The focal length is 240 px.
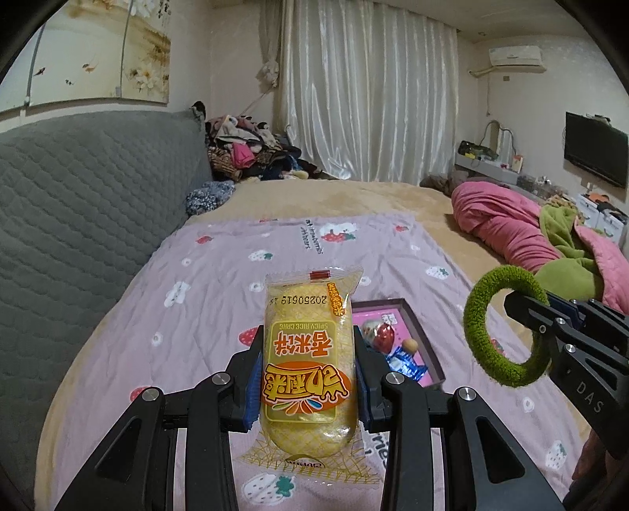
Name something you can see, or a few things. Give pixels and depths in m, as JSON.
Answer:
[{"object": "yellow snack packet", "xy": [309, 366], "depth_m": 0.086}]

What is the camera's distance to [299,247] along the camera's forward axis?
75.9 cm

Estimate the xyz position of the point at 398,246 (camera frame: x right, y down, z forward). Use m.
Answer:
(0.290, -0.074, 0.762)

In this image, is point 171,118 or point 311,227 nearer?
point 311,227

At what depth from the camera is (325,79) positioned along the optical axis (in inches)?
74.52

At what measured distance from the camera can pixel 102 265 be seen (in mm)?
511

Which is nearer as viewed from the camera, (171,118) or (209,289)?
(209,289)

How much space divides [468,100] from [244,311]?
11.739ft

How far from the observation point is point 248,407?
0.068 m

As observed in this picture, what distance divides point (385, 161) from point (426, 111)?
88.7 centimetres

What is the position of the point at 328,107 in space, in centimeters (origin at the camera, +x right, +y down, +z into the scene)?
(18.0, -163.4, 206.1)

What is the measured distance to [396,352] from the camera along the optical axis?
1.361ft

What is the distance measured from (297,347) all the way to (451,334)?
19.60 inches

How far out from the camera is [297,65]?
71.23 inches

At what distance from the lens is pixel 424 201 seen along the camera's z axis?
1268mm

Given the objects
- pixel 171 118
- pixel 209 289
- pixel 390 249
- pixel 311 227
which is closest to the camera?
pixel 209 289

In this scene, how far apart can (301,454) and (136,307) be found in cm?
61.0

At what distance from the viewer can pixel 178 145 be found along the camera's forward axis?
1.040 meters
